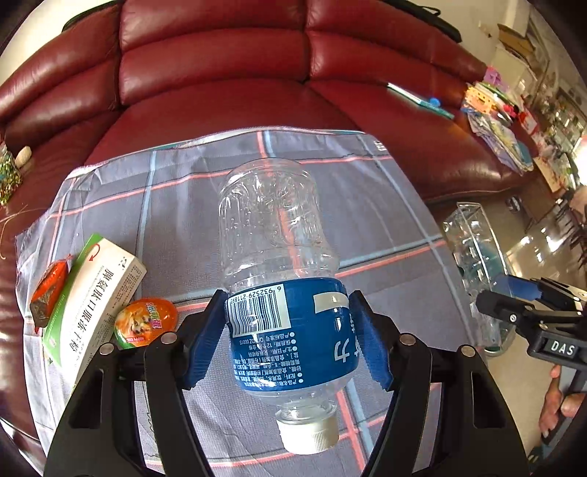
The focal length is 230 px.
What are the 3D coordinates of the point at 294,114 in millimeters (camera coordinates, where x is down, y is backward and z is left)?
(-300, -489, -17)

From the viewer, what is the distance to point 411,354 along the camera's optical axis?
0.211ft

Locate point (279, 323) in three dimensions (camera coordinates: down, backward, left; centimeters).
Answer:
(3.3, -8.3, 0.3)

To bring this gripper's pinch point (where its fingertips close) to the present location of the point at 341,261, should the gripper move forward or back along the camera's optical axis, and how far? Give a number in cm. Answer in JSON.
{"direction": "forward", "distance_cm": 9.1}

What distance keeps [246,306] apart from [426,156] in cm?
60.9

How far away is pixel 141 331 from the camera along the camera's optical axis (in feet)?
0.478

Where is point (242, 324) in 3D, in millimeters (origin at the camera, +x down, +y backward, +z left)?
(36, -90, 19)

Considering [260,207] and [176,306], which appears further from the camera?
[176,306]

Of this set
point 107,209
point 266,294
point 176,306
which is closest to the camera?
point 266,294

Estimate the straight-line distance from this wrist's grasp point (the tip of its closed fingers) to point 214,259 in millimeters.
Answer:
105

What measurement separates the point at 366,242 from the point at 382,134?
411mm

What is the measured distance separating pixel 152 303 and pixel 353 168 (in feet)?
0.970

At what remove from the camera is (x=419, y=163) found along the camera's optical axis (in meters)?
0.474

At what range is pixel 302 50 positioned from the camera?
2.032 ft

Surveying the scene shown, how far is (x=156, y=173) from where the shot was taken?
0.263 meters

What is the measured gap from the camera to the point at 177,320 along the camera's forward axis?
0.568ft

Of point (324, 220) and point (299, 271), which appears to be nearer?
point (299, 271)

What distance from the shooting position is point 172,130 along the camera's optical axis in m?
0.411

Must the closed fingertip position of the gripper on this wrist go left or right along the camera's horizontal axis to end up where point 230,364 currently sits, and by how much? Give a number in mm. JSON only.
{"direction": "left", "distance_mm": 46}

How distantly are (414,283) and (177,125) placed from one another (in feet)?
1.753

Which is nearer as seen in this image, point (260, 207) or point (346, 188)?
point (260, 207)

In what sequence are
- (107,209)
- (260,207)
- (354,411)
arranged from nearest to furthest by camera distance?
(260,207)
(354,411)
(107,209)

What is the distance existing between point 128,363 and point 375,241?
9.56 inches

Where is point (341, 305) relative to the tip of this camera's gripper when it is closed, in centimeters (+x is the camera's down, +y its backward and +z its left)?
(-0.5, 3.6, -2.4)

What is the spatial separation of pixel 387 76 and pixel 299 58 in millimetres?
408

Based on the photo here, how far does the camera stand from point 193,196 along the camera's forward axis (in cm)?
24.7

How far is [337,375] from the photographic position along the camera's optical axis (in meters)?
0.078
